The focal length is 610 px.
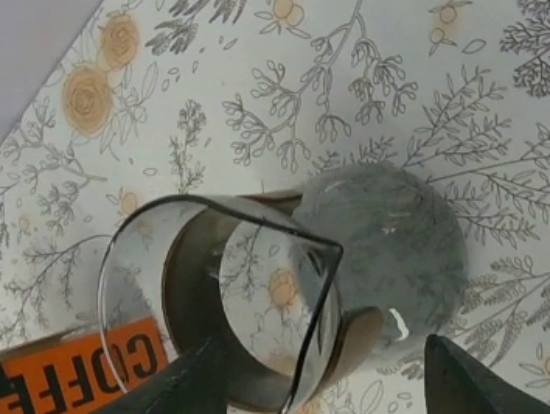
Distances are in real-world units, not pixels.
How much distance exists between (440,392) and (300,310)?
0.582 ft

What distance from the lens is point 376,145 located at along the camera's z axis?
0.274 metres

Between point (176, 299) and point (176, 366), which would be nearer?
point (176, 366)

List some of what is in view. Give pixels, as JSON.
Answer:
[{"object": "glass carafe", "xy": [269, 304]}]

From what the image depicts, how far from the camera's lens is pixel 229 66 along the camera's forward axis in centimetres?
31.4

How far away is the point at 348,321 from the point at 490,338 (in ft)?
0.339

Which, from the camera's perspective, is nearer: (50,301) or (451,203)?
(451,203)

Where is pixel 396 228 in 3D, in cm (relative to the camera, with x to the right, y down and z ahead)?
(5.3, 0.9, 25.9)

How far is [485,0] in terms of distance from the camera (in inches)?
9.69

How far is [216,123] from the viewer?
319mm

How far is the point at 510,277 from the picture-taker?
0.803 ft

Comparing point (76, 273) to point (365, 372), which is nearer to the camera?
point (365, 372)

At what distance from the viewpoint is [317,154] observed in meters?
0.290

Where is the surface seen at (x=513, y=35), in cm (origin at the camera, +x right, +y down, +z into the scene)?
(9.4, -6.8, 24.1)

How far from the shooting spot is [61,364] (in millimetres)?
299

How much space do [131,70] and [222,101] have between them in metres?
0.064

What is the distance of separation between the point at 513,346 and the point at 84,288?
255 millimetres

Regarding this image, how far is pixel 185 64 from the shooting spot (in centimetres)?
32.8
